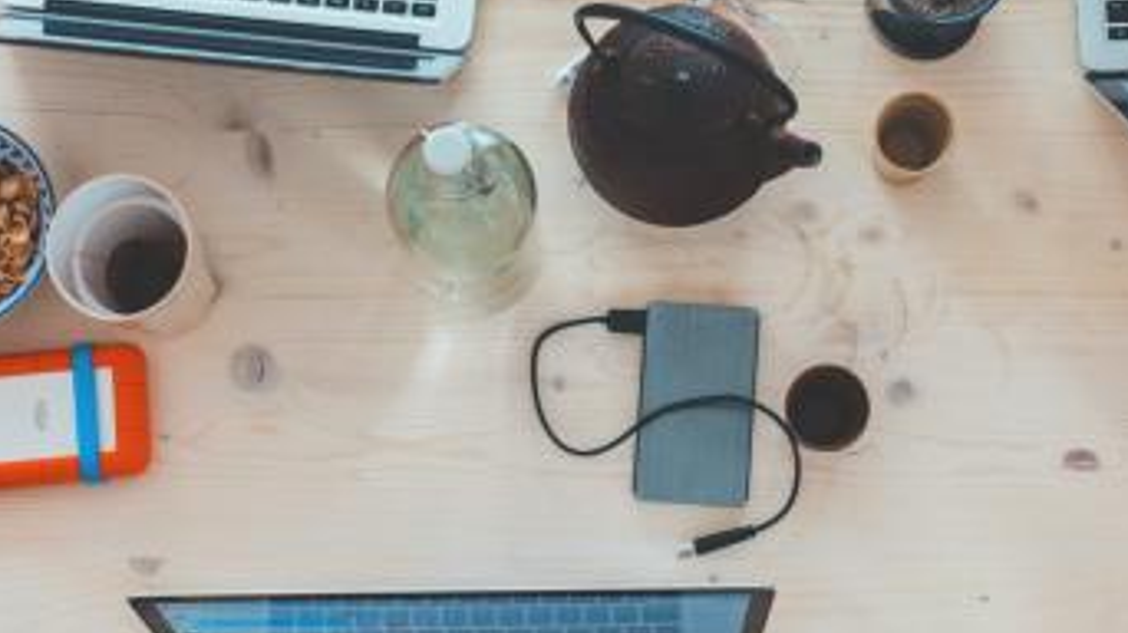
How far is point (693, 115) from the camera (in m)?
0.923
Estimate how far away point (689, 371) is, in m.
1.043
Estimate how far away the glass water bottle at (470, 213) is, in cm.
100.9
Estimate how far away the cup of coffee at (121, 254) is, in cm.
101.7
